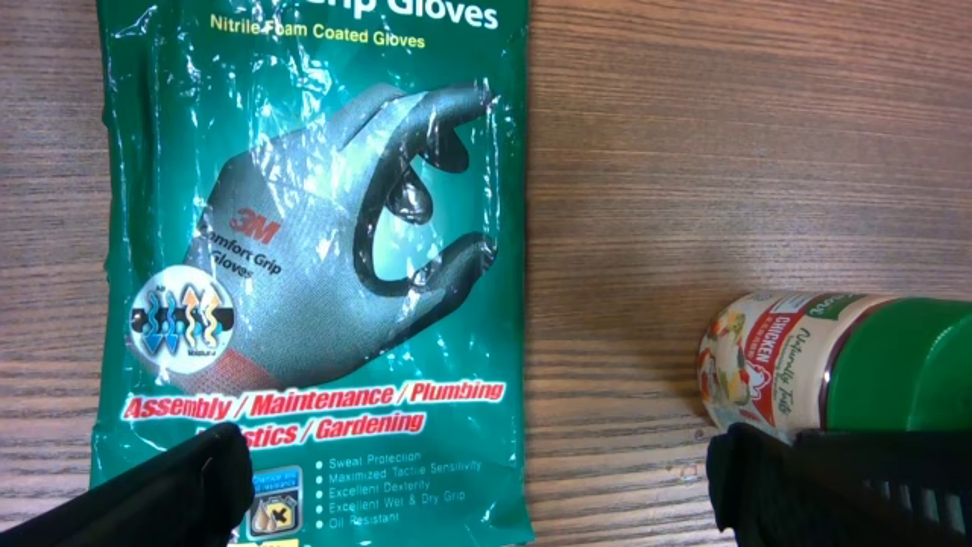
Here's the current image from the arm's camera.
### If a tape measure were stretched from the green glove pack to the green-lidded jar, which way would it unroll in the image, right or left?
Right.

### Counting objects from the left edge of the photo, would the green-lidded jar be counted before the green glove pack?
No.

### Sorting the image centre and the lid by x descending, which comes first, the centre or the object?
The object.

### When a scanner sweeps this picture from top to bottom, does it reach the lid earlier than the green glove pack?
No.

